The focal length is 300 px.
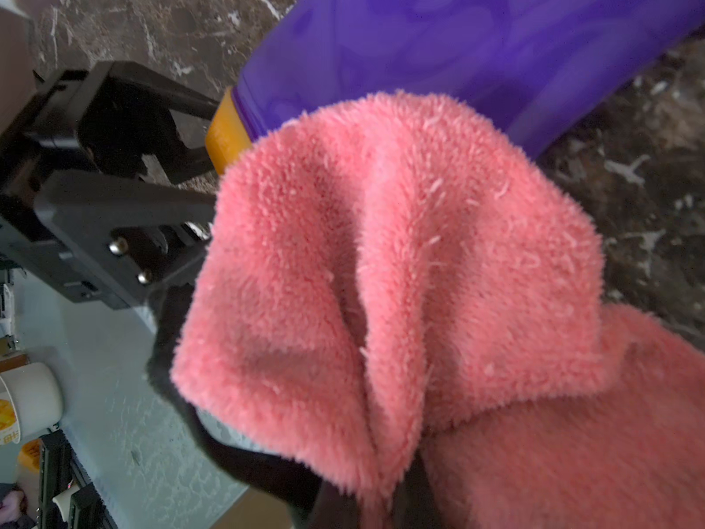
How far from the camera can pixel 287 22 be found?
0.454ft

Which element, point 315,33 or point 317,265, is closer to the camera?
point 317,265

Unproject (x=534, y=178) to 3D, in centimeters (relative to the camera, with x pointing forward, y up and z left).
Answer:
(7.1, 2.0, -4.6)

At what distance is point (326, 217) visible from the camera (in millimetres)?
78

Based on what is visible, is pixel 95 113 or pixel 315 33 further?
pixel 95 113

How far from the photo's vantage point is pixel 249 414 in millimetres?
66

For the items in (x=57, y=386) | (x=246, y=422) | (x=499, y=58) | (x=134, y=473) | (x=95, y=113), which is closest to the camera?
(x=246, y=422)

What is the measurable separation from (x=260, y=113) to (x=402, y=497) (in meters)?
0.14

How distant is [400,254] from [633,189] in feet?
0.39

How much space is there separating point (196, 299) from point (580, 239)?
9.4 centimetres

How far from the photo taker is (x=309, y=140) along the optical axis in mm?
77

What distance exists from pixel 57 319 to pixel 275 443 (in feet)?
1.98

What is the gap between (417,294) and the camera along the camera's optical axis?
0.230 feet

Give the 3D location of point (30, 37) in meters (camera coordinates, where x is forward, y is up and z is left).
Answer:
(0.391, 0.257, 0.389)

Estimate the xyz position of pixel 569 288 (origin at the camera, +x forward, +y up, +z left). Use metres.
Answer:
(0.068, -0.005, -0.053)

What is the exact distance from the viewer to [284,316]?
73 millimetres

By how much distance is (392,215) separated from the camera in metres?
0.07

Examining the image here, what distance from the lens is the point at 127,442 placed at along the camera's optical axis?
1.378ft

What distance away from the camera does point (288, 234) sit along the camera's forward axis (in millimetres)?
75

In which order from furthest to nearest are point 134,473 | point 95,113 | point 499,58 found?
point 134,473 > point 95,113 > point 499,58

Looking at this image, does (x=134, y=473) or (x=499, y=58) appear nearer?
(x=499, y=58)

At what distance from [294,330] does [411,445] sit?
0.04 meters
